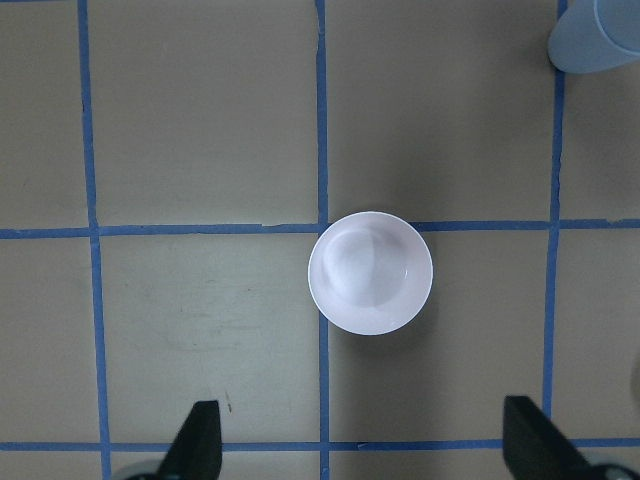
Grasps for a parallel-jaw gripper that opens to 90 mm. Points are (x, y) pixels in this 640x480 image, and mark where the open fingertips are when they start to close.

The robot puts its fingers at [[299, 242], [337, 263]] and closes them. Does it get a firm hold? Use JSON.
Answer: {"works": true}

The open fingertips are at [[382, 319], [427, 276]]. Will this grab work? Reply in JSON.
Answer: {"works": false, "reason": "too_narrow"}

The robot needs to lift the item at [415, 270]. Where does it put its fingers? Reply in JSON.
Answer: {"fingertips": [[383, 276], [426, 319]]}

